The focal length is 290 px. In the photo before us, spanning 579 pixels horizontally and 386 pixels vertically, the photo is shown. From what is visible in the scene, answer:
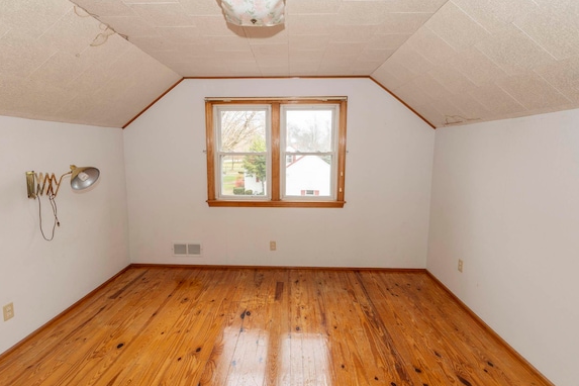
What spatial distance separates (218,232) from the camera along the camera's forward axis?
12.3 ft

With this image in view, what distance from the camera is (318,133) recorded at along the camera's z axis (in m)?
3.64

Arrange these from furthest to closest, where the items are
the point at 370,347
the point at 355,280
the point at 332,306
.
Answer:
the point at 355,280
the point at 332,306
the point at 370,347

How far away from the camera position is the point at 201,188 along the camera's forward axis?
3660 mm

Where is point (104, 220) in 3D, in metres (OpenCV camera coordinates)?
(-2.09, 0.31, 3.29)

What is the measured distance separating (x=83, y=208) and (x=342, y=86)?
3106 millimetres

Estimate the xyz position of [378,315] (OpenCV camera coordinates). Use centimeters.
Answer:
(83, 115, 275)

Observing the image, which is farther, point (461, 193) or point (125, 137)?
point (125, 137)

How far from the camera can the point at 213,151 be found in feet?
11.8

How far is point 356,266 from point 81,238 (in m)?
3.11

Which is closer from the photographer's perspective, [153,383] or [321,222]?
[153,383]

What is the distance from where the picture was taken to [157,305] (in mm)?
2902

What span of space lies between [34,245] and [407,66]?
3.53 m

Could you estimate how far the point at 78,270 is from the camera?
290 cm

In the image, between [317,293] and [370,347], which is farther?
[317,293]

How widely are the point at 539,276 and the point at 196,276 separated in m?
3.29

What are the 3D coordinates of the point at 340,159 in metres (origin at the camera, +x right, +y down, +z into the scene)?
(0.62, -0.41, 3.57)

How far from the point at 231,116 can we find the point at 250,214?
1258mm

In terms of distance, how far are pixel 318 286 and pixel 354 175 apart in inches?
54.6

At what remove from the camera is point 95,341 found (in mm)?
2345

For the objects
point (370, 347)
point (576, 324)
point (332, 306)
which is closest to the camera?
point (576, 324)

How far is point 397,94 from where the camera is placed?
333 cm

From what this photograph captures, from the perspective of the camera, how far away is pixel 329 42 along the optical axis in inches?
94.2
